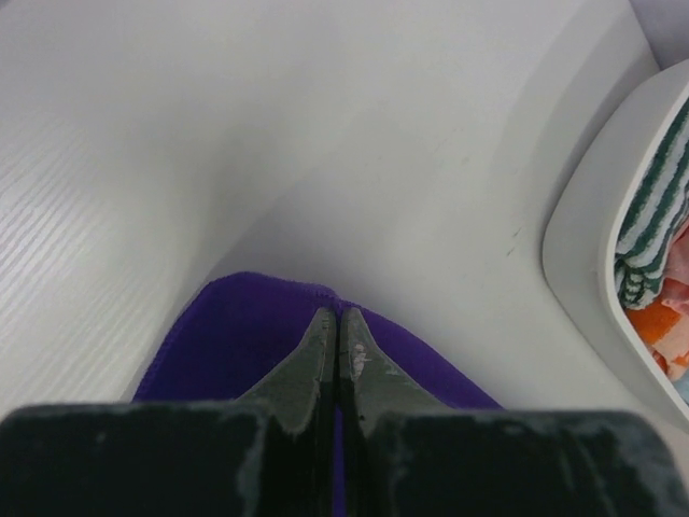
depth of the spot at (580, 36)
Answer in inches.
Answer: It's roughly 15.4 in from the lens.
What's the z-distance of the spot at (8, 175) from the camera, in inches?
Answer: 8.7 in.
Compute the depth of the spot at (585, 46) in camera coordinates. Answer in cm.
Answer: About 39.6 cm.
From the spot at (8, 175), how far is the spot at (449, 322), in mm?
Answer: 291 mm or so.
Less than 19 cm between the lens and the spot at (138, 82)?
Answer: No
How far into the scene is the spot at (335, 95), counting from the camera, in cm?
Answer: Estimated at 29.4 cm.
